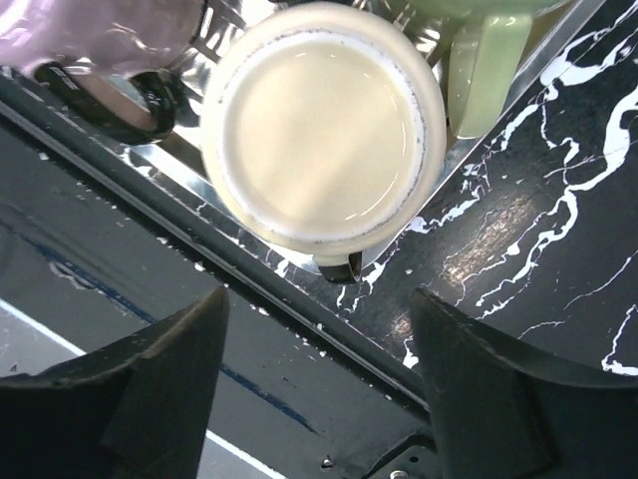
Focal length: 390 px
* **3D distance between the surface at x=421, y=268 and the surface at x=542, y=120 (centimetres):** 10.0
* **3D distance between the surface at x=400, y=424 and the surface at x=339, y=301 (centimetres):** 10.7
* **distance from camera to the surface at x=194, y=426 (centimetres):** 11.0
